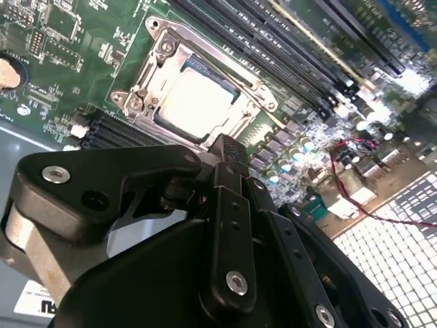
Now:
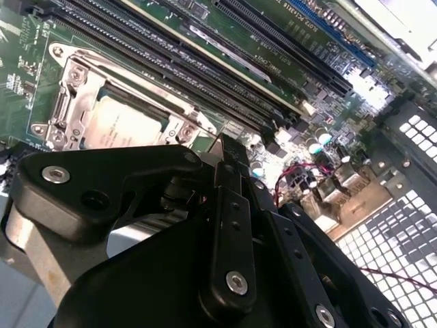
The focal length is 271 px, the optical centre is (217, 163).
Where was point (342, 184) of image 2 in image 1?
[382, 160]
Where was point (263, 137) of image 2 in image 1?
[318, 113]
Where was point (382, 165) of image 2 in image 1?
[418, 144]
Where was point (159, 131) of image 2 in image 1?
[230, 103]
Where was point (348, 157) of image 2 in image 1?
[391, 135]
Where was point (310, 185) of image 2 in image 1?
[352, 160]
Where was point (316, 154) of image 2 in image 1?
[361, 132]
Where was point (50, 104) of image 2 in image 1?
[134, 73]
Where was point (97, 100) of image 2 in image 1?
[181, 71]
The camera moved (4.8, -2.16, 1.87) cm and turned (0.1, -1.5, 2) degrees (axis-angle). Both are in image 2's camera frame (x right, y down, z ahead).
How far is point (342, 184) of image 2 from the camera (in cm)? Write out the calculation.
In image 1: (382, 160)
Lens distortion: small
Corrected for the turn = (382, 160) rotated by (-0.1, 1.5, -2) degrees = (392, 154)
Shift in x = 392 - 342 = 50 px
Pixels from centre = 392 - 217 = 175 px
Depth = (focal length · move right - pixels from centre · move ahead) / shift = (271 · 4.8 - 175 · 1.87) / 50 = (1300.8 - 327.25) / 50 = 973.55 / 50 = 19.5 cm
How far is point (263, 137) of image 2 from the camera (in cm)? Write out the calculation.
In image 1: (318, 113)
Lens distortion: small
Corrected for the turn = (318, 113) rotated by (-0.1, 1.5, -2) degrees = (324, 109)
Shift in x = 324 - 263 = 61 px
Pixels from centre = 324 - 217 = 107 px
Depth = (focal length · move right - pixels from centre · move ahead) / shift = (271 · 4.8 - 107 · 1.87) / 61 = (1300.8 - 200.09) / 61 = 1100.71 / 61 = 18.0 cm
